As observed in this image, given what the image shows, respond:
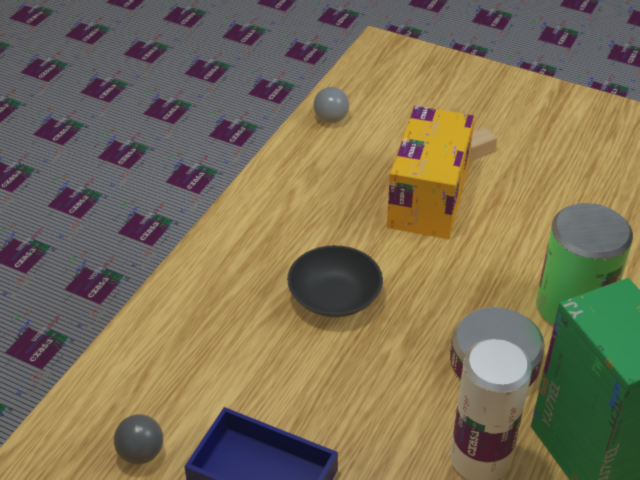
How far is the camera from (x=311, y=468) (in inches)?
36.29

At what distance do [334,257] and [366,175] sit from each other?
0.499ft

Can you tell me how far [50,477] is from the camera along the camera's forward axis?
919 millimetres

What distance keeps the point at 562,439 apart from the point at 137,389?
384 millimetres

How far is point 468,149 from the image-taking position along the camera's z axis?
1.157m

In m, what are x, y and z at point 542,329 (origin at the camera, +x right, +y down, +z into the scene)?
(0.216, 0.087, 1.040)

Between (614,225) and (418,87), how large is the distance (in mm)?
409

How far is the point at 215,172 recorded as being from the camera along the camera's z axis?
2.136m

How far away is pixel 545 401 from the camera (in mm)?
915

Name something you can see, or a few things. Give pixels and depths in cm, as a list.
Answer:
- can (489, 409): 84.0 cm

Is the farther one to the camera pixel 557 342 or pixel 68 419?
pixel 68 419

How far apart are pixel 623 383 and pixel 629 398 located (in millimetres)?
17

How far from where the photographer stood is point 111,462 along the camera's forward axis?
3.050ft

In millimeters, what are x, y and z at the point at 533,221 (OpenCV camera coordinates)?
(230, -20, 1150)

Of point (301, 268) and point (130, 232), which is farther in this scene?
point (130, 232)

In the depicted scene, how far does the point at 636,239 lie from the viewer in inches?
44.49

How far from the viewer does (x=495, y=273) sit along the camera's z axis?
1.094 meters

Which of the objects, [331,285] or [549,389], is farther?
[331,285]
